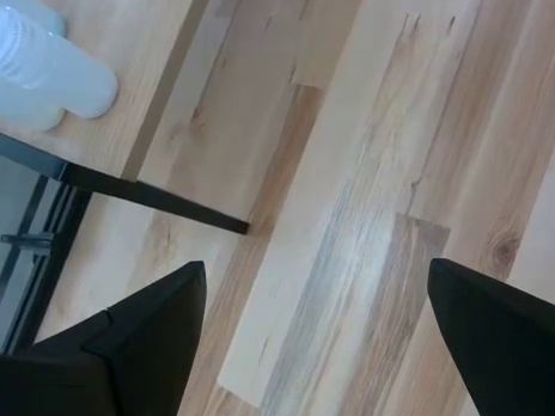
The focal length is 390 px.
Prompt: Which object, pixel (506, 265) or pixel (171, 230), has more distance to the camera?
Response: Pixel (171, 230)

